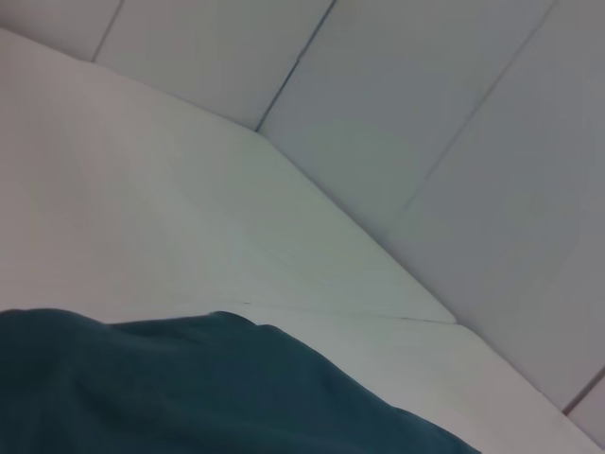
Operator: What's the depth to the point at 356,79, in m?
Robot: 1.076
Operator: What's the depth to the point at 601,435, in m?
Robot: 0.745
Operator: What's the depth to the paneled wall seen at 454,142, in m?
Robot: 0.934
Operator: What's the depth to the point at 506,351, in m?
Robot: 0.837
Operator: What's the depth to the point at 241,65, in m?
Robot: 1.088
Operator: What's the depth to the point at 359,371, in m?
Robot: 0.530
